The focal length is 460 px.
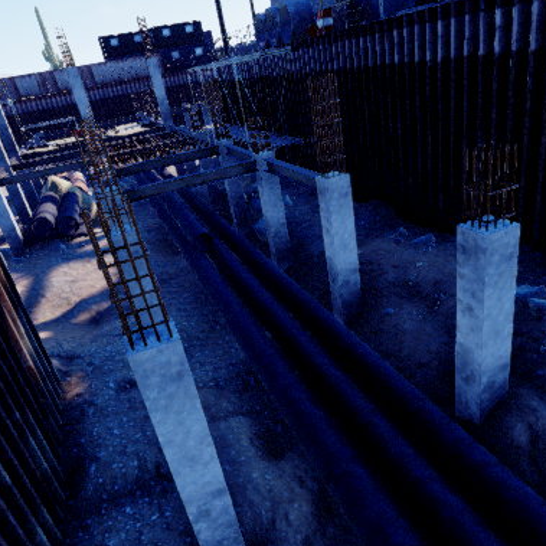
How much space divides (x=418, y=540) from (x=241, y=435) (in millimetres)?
4804

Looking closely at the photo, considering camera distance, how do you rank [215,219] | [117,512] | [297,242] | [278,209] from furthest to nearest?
[215,219]
[297,242]
[278,209]
[117,512]

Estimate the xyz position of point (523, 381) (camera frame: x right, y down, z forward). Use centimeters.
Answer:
(464, 201, 826)

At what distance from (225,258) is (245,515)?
28.9 ft

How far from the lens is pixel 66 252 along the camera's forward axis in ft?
72.0

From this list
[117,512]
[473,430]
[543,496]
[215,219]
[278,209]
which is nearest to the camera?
[543,496]

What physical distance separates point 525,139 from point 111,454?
37.5ft

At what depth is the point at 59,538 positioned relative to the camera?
7936 millimetres

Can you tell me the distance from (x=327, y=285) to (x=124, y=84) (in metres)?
48.0

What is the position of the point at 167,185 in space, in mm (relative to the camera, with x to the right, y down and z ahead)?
(-3273, -2727, 14790)

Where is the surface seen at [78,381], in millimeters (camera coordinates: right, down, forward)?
(-5011, 2824, 11985)

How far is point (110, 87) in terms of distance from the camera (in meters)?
53.0

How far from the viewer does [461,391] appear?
8027mm

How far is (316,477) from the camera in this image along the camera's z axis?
892cm

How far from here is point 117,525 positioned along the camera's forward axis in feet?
26.6

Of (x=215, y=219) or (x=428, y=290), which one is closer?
(x=428, y=290)

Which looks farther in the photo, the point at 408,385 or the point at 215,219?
the point at 215,219

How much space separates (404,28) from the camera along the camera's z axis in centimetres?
1351

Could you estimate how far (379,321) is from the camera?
11.7 m

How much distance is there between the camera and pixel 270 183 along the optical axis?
51.4 ft

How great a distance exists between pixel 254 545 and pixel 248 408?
12.7ft

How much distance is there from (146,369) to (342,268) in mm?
7368

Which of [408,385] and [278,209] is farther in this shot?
[278,209]
